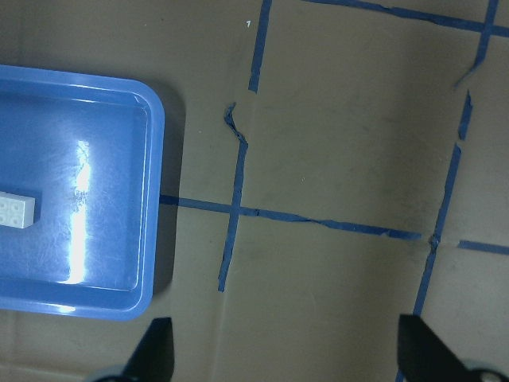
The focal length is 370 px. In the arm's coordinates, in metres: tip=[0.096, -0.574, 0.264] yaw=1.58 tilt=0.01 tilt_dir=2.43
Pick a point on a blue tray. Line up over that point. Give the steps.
Blue tray: at (82, 134)
Spot straight below the gripper: (265, 217)
Gap right in the picture ≈ -0.201 m
Gap up in the picture ≈ 0.098 m
Picture right, in the arm's axes = (cos(yaw), sin(yaw)) = (cos(1.58), sin(1.58)) = (-0.009, 1.000)
Picture up, in the arm's axes = (-sin(yaw), cos(yaw)) = (-1.000, -0.009)
Move = gap right × picture right + gap up × picture up = -0.201 × (-0.009, 1.000) + 0.098 × (-1.000, -0.009) = (-0.096, -0.202) m
New position = tip + move = (0.096, -0.574) + (-0.096, -0.202) = (0.000, -0.776) m
Length of the move = √((-0.096)² + (-0.202)²) = 0.224 m
Lined up before the move (within 0.02 m)? 0.224 ≥ 0.02, so no
